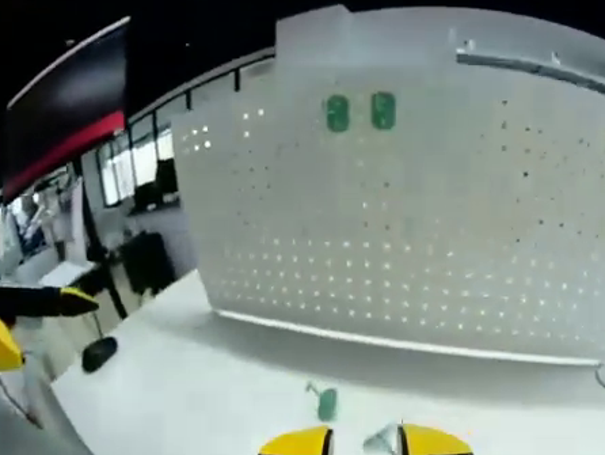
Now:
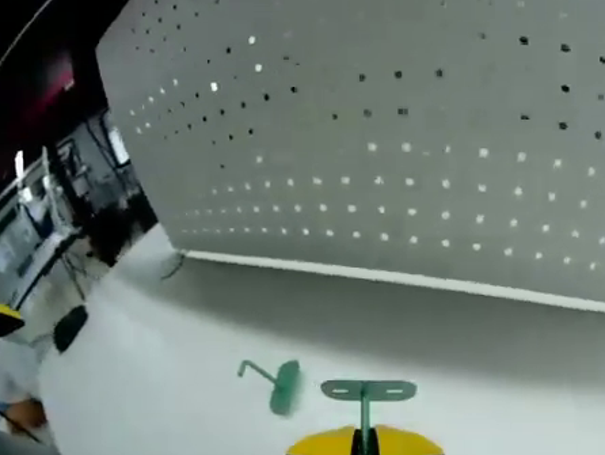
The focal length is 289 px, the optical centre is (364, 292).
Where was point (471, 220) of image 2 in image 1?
[434, 307]
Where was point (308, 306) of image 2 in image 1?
[328, 357]
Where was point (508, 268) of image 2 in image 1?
[456, 334]
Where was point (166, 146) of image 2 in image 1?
[226, 227]
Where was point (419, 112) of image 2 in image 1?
[411, 246]
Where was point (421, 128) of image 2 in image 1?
[411, 255]
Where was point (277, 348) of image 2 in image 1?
[311, 382]
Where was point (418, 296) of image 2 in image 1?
[400, 353]
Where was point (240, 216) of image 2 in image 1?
[280, 292]
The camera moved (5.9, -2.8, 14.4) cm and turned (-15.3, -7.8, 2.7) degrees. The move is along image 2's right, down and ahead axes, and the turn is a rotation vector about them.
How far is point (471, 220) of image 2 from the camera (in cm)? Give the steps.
In image 1: (434, 307)
Lens distortion: too large to triangulate
Depth ≈ 19.9 cm
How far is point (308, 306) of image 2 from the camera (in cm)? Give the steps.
In image 1: (328, 357)
Lens distortion: small
Without the rotation = (328, 357) rotated by (15.3, 7.8, -2.7) degrees = (369, 279)
Parallax in x = 369 − 308 = 61 px
Pixels from centre = 369 − 364 = 5 px
Depth = (focal length × move right − pixels from centre × move ahead) ÷ parallax = (289 × 5.9 − 5 × 14.4) ÷ 61 = (1705.1 − 72) ÷ 61 = 1633.1 ÷ 61 = 26.8 cm
